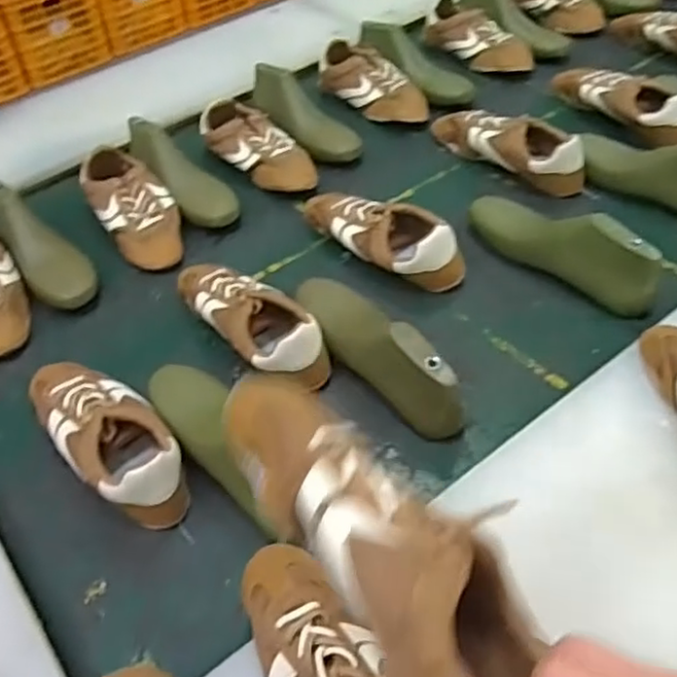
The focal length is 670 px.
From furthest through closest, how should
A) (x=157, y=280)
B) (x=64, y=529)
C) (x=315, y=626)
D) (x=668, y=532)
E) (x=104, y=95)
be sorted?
(x=104, y=95) > (x=157, y=280) > (x=64, y=529) > (x=668, y=532) > (x=315, y=626)

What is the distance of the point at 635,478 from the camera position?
630mm

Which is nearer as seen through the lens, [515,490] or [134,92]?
[515,490]

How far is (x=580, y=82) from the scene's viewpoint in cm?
119.2

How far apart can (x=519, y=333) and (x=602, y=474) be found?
0.25 meters

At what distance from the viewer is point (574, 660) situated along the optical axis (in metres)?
0.28

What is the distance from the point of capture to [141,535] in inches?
26.06

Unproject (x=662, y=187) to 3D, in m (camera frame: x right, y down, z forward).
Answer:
(0.454, -0.212, 0.984)

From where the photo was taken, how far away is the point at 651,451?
2.110ft

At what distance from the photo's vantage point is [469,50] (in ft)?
4.37

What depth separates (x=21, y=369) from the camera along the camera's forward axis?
33.29 inches

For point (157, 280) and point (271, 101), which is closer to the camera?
point (157, 280)

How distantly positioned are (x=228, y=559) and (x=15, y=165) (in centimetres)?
88.0

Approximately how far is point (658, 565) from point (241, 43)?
1.24 meters

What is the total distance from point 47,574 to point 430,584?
1.547 ft

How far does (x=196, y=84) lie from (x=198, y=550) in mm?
1041

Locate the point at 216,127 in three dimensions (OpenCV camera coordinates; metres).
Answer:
(-0.204, -0.350, 1.113)

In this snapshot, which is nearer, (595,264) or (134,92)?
(595,264)

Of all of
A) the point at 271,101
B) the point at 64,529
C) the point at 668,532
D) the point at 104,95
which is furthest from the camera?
the point at 104,95

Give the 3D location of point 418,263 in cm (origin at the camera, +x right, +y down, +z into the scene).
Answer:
(10.0, -9.5, 86.0)

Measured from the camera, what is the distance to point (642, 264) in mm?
799

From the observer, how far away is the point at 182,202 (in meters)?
0.99

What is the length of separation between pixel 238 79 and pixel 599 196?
771mm
